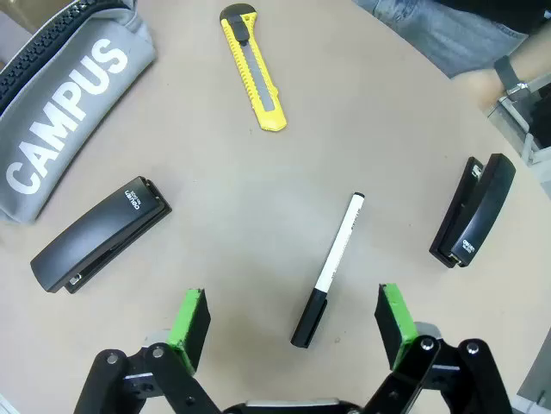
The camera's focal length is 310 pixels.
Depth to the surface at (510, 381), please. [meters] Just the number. 0.264
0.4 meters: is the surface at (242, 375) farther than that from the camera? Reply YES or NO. NO.
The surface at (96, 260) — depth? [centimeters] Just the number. 21.9
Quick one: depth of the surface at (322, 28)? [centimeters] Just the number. 28.4
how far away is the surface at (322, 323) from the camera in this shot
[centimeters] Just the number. 24.8
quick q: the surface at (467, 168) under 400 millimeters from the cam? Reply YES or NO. YES.
